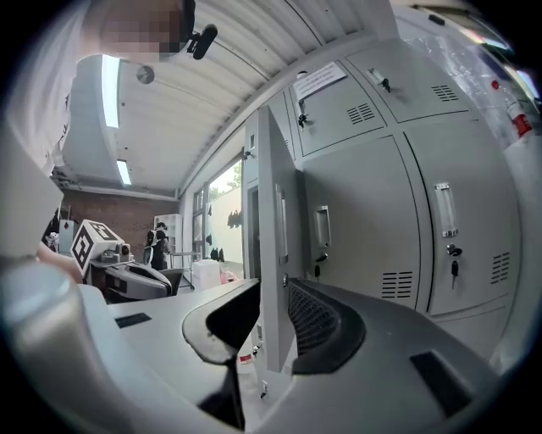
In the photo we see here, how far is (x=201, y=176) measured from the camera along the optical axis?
8.938ft

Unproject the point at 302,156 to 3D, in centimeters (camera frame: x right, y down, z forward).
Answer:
(10.3, -19.4, 39.0)

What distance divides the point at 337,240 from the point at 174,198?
176.40 inches

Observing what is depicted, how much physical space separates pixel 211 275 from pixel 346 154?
177.1 centimetres

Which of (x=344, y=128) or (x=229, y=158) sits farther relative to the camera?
(x=229, y=158)

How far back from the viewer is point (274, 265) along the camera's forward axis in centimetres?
13.5

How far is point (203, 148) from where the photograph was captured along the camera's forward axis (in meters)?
2.182

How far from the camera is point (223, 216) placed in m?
2.251

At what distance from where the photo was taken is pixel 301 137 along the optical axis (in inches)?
15.70

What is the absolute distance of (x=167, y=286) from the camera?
0.148 m

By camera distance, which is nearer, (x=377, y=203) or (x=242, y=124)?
(x=377, y=203)

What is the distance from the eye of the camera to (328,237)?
0.311 m

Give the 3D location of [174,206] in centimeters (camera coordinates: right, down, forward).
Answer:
(-306.2, -30.4, 350.5)

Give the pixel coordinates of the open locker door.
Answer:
(273,253)

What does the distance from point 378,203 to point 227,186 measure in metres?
2.397

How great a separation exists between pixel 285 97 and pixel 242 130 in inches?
54.59

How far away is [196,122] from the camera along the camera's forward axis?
1552mm

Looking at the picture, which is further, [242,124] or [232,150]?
[232,150]
